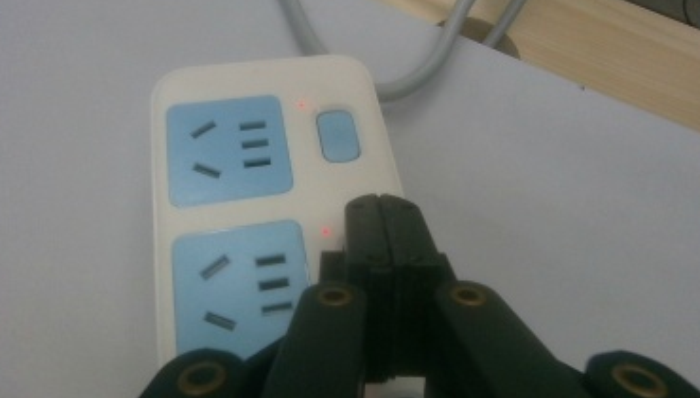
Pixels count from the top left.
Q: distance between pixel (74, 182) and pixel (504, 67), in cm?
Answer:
Roughly 17.8 centimetres
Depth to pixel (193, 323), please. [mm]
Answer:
Roughly 101 millimetres
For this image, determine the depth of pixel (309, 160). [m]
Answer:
Roughly 0.122 metres
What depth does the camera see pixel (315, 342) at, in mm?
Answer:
Roughly 60 millimetres
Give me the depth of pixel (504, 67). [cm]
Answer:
Roughly 18.3 centimetres
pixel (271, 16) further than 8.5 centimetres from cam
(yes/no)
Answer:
Yes
